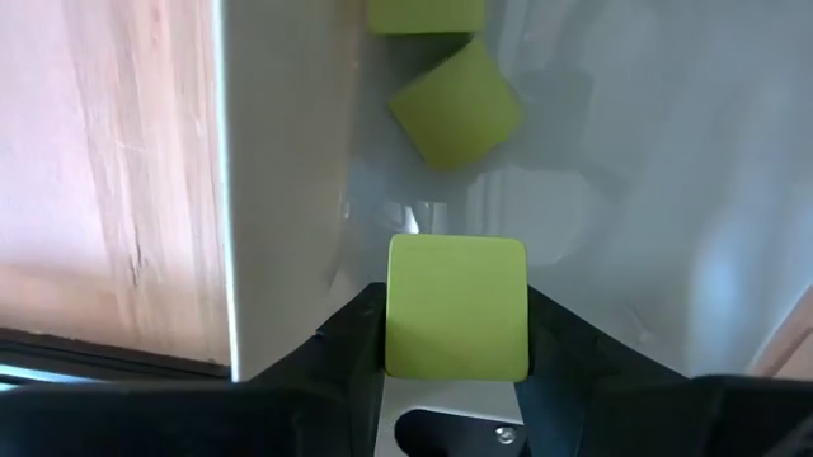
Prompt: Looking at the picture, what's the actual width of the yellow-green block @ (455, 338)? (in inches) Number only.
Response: 1.2

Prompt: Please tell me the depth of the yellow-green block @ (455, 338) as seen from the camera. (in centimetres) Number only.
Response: 8.4

